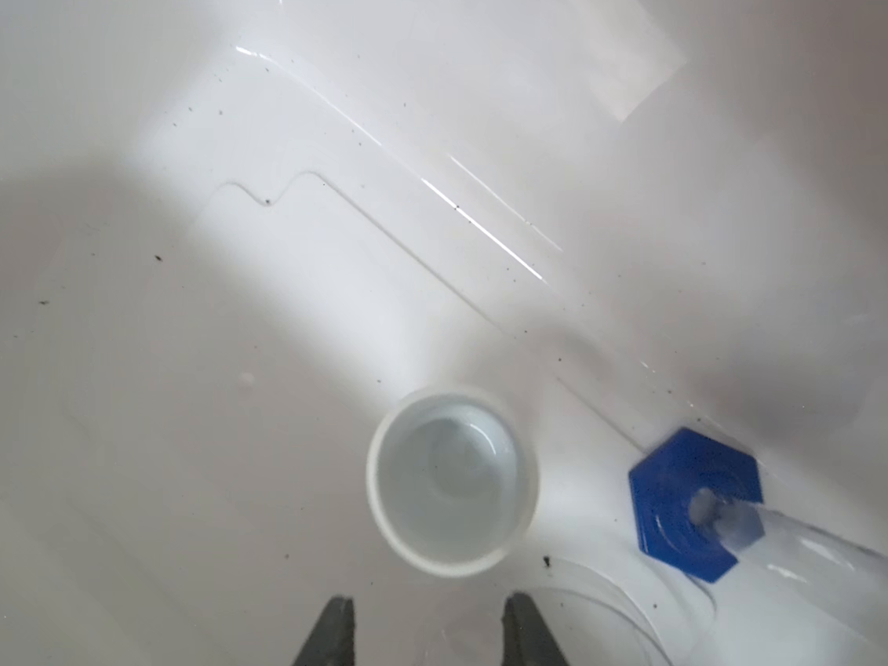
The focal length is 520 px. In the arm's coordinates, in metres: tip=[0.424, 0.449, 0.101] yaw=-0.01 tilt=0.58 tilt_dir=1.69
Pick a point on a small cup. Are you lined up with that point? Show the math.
Small cup: pixel (450, 481)
Going straight down, the gripper lands at: (443, 514)
Error right in the picture ≈ 0.003 m
Error up in the picture ≈ 0.010 m
Picture right, in the arm's axes = (cos(yaw), sin(yaw)) = (cos(-0.01), sin(-0.01)) = (1.000, -0.010)
Picture up, in the arm's axes = (-sin(yaw), cos(yaw)) = (0.010, 1.000)
Move = error right × picture right + error up × picture up = 0.003 × (1.000, -0.010) + 0.010 × (0.010, 1.000) = (0.003, 0.010) m
New position = tip + move = (0.424, 0.449) + (0.003, 0.010) = (0.427, 0.459) m
Length of the move = √(0.003² + 0.010²) = 0.010 m
Lined up (within 0.02 m)? 0.010 < 0.02, so yes
